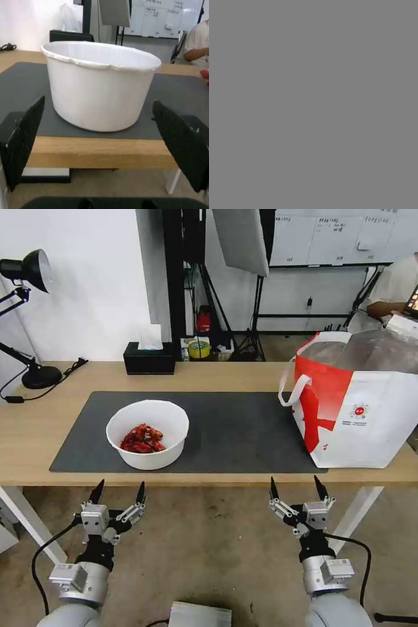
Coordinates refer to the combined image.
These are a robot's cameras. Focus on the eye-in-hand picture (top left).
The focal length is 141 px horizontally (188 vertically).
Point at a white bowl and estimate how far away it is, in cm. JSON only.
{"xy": [100, 87], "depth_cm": 20.2}
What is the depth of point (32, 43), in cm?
78.0
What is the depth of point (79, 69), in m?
0.197
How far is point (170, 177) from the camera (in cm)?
115.3
